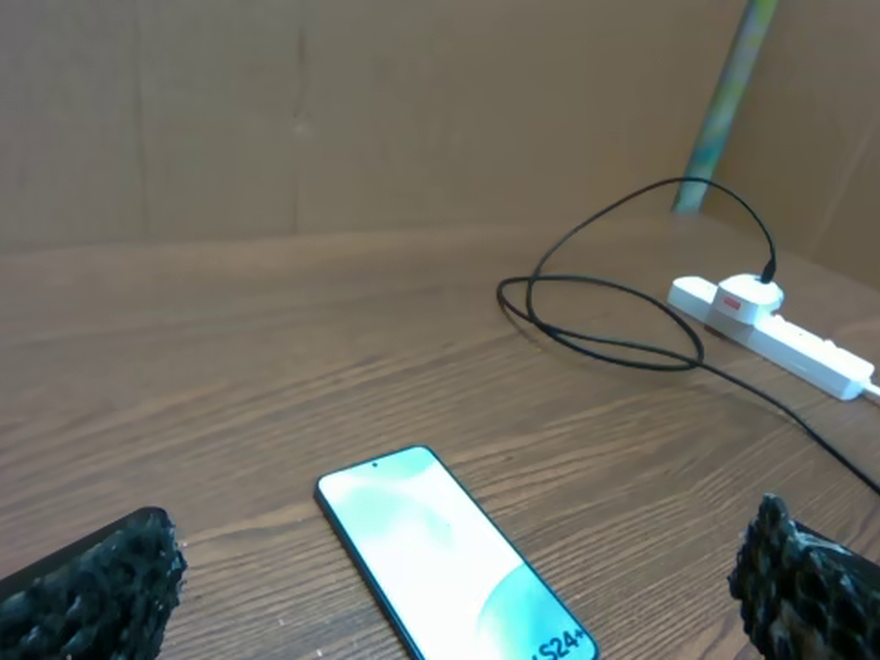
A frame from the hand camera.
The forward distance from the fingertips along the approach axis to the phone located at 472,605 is 12.3 cm.
